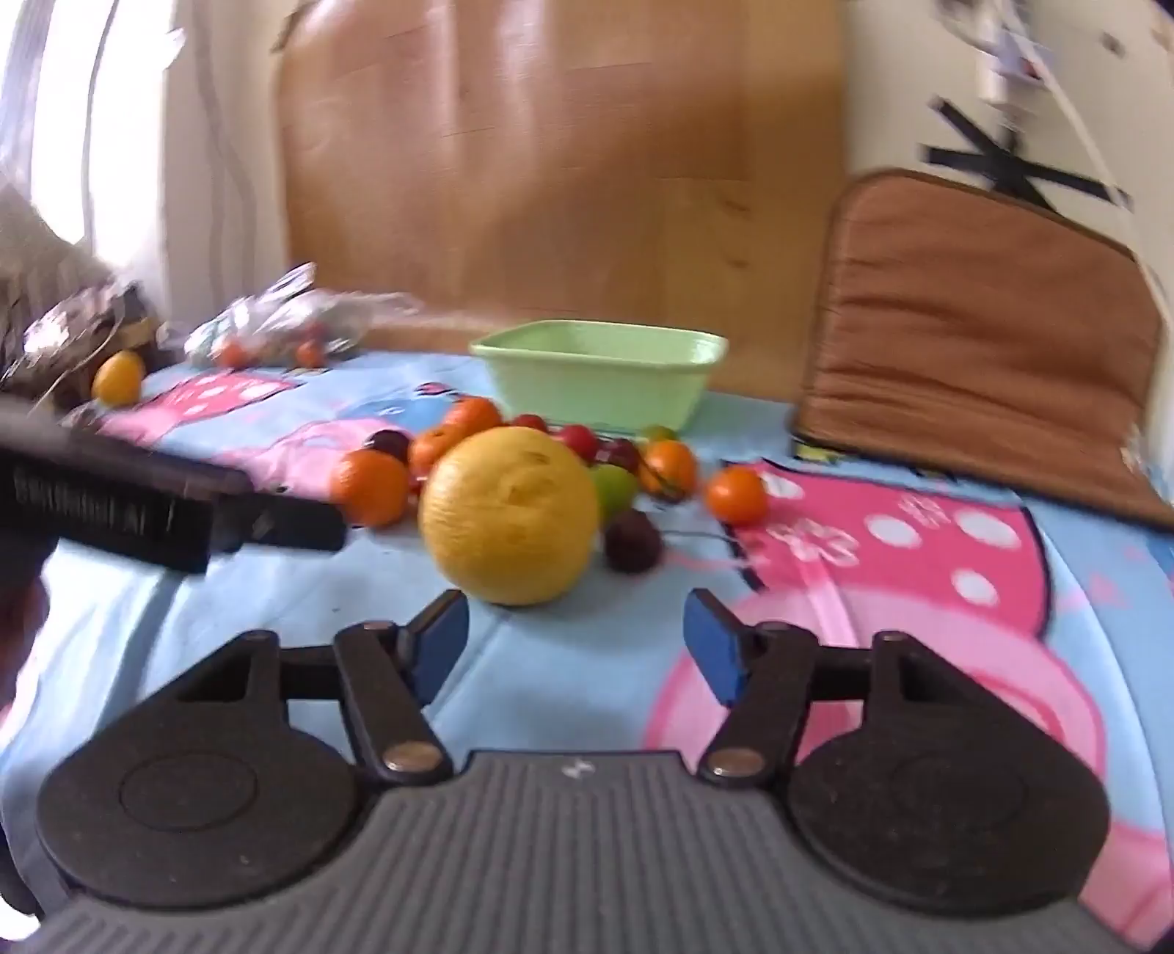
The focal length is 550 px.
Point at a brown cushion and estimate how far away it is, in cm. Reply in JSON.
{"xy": [988, 339], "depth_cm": 36.3}
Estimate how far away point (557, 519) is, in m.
0.18
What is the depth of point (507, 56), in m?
0.45
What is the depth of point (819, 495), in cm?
27.6
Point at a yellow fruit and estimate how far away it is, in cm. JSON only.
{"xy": [507, 505], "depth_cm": 17.6}
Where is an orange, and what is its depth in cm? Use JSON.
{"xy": [368, 481], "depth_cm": 23.5}
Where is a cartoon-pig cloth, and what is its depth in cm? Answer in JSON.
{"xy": [845, 558], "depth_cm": 21.9}
